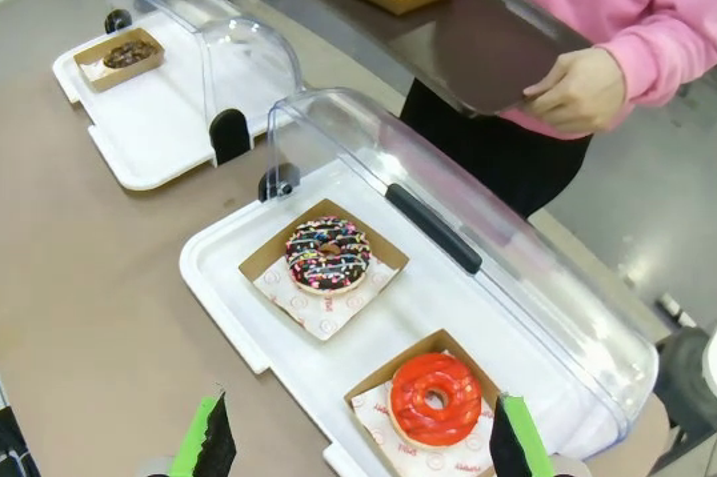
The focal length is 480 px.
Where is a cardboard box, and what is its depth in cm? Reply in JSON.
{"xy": [103, 77], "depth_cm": 68.2}
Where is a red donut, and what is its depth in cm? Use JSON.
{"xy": [432, 373], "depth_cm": 45.3}
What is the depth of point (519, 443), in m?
0.107
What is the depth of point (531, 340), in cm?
52.2
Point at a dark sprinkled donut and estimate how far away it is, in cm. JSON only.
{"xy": [328, 251], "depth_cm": 52.2}
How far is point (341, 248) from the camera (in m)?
0.524
